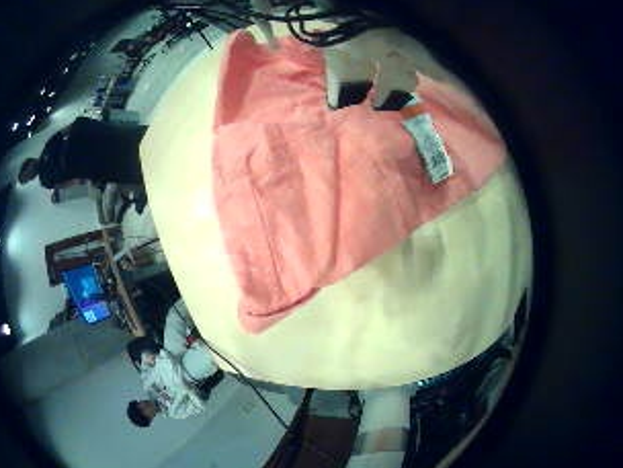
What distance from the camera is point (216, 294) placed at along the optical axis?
9.24 inches

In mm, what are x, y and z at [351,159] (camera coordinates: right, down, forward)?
(34, -59, 123)

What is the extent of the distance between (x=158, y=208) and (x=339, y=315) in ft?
1.447

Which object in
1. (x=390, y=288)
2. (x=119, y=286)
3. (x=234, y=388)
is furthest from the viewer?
(x=234, y=388)

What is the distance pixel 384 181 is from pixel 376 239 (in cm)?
4.4

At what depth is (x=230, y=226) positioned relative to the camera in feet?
0.292

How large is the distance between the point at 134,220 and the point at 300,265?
3488 mm

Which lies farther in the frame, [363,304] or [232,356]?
[232,356]

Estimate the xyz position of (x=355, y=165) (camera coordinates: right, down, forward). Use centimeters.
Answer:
(3.7, -5.4, 12.2)

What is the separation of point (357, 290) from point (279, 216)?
0.137 metres

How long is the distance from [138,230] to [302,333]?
326.1cm

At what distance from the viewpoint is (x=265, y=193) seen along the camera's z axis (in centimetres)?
9.5

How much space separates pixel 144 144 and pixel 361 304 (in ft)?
2.134

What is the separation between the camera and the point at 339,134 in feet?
0.408

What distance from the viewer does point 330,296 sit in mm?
188

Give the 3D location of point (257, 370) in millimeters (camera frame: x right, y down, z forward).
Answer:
(-97, 299, 239)

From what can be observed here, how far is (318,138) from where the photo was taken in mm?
113

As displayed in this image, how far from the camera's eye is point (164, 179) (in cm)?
23.4

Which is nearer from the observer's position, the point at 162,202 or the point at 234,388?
the point at 162,202

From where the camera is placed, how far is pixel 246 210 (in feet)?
0.297

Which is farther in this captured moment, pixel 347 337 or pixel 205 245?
pixel 205 245

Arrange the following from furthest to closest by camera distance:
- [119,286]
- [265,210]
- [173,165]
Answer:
[119,286] → [173,165] → [265,210]

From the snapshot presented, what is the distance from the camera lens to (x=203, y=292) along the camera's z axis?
0.802 feet
